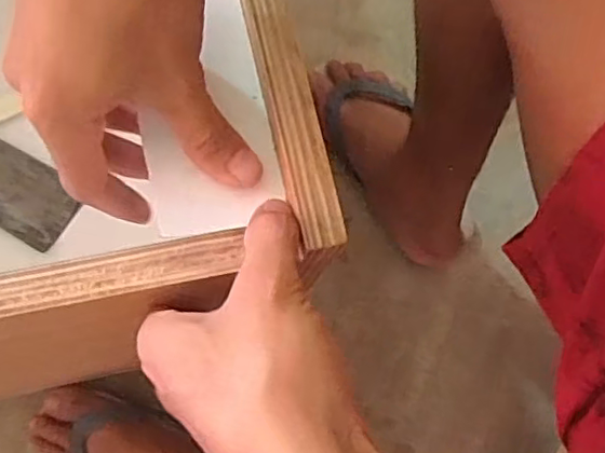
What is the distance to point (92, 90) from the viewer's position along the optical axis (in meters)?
0.257

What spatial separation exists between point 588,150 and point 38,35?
0.924 feet

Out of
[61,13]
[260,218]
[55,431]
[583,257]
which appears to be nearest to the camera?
[61,13]

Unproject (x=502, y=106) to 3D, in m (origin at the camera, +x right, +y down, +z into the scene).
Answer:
(0.149, -0.090, 0.512)

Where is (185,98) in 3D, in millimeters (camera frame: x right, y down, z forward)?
(-48, -52, 275)

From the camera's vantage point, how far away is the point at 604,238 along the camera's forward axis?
38.5cm

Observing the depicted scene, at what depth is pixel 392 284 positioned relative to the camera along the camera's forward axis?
705mm

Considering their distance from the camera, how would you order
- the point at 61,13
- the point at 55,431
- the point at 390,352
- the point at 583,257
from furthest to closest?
the point at 390,352, the point at 55,431, the point at 583,257, the point at 61,13

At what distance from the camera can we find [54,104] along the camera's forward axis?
10.22 inches

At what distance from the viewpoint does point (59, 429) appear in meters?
0.596

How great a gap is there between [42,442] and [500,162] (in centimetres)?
54.7

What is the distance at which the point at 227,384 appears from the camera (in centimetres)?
24.2

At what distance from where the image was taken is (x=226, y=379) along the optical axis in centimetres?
24.3

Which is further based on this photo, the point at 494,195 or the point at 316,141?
the point at 494,195

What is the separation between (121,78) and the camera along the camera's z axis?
0.844 feet

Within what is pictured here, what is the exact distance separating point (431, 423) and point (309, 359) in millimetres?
470

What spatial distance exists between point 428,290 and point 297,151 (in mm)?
441

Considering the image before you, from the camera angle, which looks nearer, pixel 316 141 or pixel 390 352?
pixel 316 141

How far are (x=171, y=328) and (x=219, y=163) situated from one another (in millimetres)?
76

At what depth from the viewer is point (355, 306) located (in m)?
0.683

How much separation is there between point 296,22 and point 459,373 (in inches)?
16.75

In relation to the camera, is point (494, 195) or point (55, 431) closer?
point (55, 431)

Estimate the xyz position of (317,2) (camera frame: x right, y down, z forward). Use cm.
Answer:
(1.6, -25.1, 76.6)
